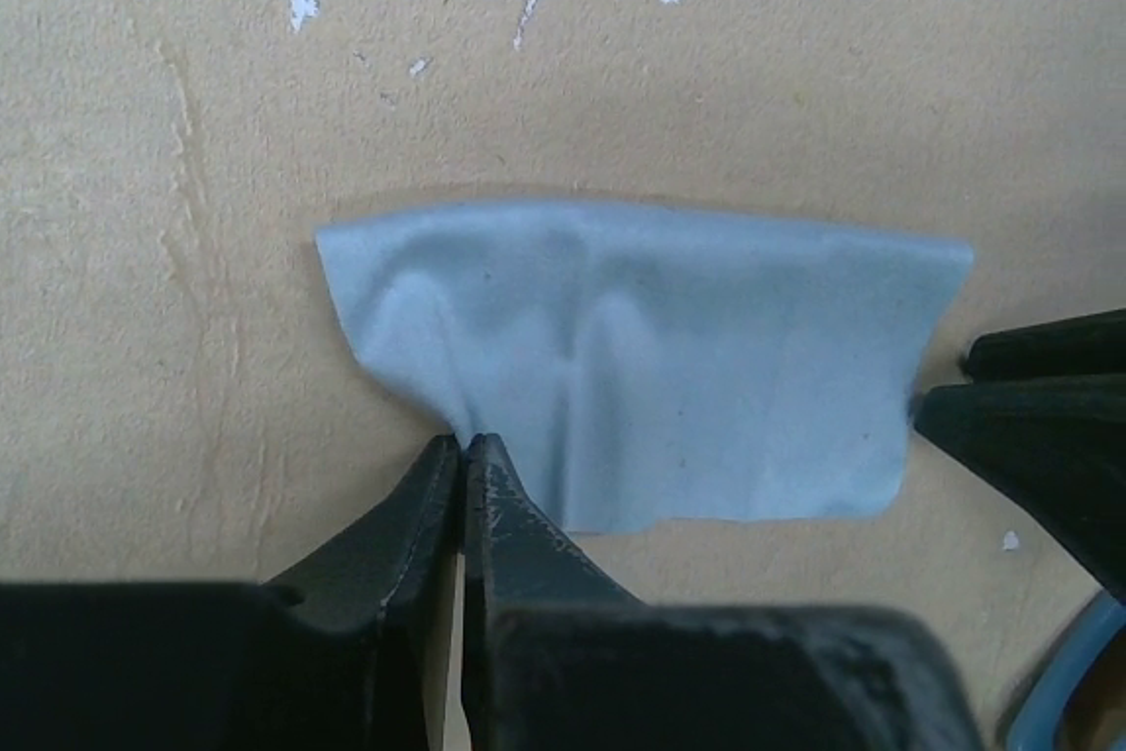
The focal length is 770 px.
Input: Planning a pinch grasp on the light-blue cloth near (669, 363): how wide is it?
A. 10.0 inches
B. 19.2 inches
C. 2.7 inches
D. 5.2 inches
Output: C
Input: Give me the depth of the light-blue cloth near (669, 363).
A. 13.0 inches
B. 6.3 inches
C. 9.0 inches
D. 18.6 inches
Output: B
